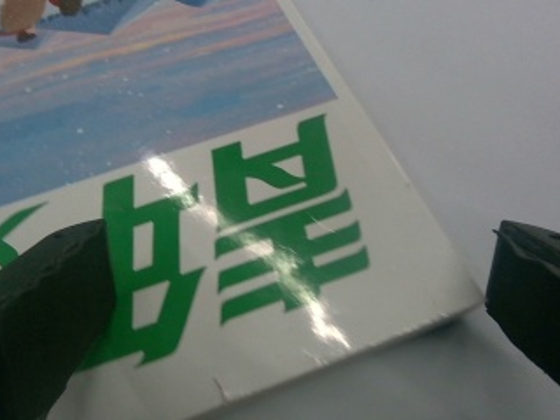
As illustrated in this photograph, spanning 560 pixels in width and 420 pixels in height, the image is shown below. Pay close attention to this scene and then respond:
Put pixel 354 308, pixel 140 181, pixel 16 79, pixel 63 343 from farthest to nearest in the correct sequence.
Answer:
pixel 16 79, pixel 140 181, pixel 354 308, pixel 63 343

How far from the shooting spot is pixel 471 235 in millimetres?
118

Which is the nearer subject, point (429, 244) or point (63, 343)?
point (63, 343)

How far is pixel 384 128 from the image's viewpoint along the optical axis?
13.9 centimetres

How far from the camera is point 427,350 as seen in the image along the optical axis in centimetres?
10.2

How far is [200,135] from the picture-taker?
4.75 inches

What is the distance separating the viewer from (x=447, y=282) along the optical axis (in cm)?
9.3

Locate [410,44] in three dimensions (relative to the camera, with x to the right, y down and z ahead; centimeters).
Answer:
(5.4, -6.9, 16.0)

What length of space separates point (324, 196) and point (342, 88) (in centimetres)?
4.3

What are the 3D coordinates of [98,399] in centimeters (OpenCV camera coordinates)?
(-4.0, 4.2, 8.3)

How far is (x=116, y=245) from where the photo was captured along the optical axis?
10.2cm

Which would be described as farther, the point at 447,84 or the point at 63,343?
the point at 447,84

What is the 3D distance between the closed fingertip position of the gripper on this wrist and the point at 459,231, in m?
0.051

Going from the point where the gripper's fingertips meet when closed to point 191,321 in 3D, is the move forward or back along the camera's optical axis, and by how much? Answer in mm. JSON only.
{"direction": "back", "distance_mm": 22}

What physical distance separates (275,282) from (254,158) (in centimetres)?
4.0

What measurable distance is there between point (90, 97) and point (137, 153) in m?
0.034

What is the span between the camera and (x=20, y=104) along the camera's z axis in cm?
13.2

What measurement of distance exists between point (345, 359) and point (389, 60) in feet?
0.398

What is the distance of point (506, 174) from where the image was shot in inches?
5.02

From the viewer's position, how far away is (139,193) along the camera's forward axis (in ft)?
0.362

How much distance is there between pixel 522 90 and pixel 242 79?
0.105m

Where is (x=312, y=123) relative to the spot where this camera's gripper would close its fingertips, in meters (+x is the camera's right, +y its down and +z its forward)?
(0.006, -0.034, 0.008)

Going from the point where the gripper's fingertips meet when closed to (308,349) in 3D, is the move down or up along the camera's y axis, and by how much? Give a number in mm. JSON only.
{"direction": "down", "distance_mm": 25}

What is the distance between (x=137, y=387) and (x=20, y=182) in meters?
0.075

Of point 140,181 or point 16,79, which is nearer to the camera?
point 140,181

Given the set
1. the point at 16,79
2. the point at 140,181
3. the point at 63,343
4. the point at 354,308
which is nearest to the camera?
the point at 63,343

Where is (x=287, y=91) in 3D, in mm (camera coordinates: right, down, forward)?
(3, -40, 128)
